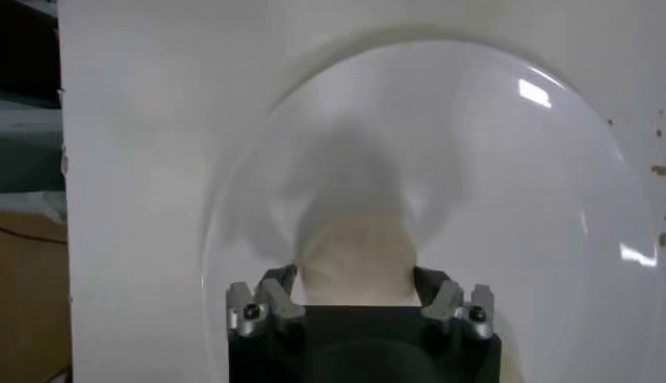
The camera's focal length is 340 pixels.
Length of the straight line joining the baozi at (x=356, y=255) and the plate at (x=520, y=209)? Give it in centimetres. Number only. 13
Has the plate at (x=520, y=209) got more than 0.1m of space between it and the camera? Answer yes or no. Yes
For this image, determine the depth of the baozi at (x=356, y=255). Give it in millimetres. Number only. 247
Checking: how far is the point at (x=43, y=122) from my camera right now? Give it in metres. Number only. 0.69
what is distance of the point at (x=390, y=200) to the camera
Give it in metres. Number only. 0.24
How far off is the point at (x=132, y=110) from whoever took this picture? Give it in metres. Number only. 0.23
